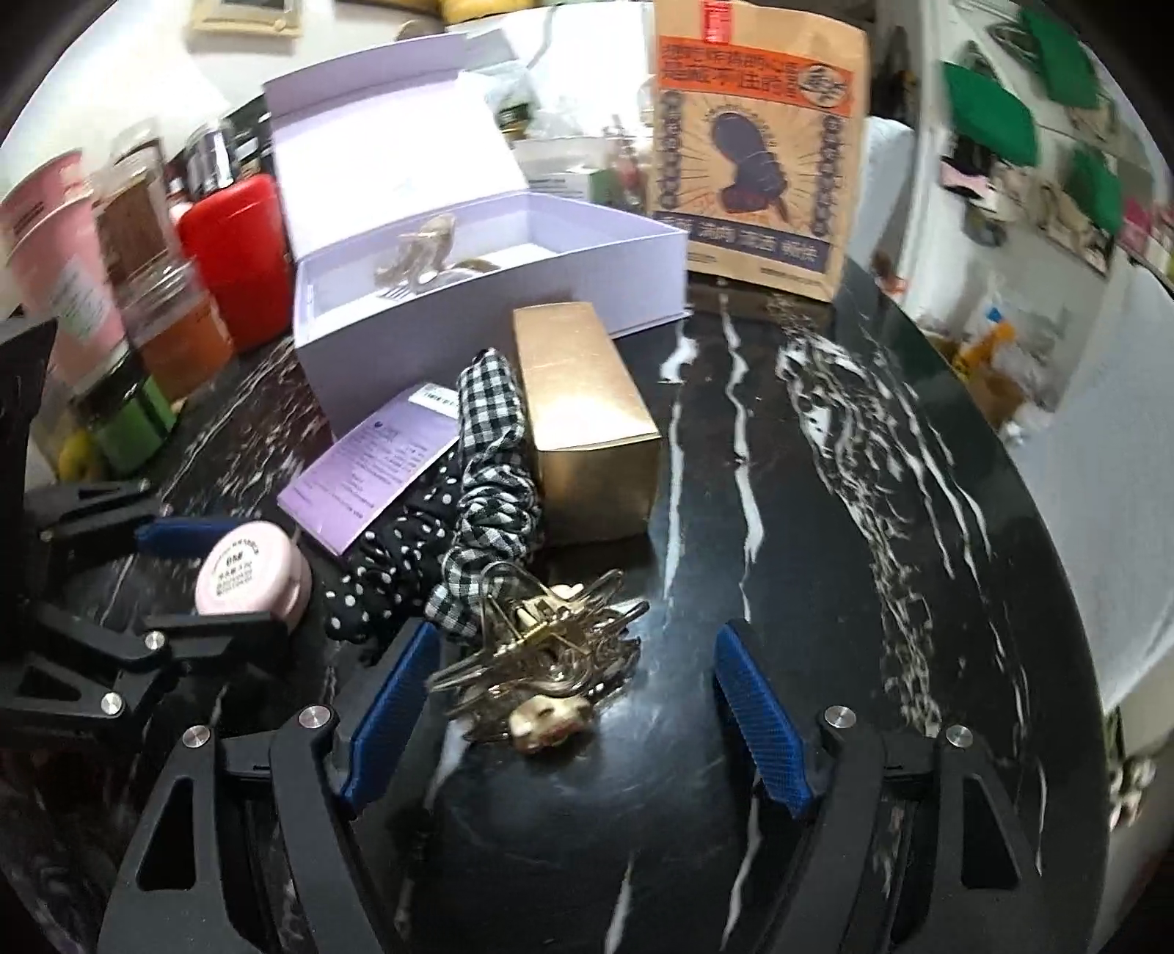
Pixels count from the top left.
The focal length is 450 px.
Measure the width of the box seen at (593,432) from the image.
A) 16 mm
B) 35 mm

B

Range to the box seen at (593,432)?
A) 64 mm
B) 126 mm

B

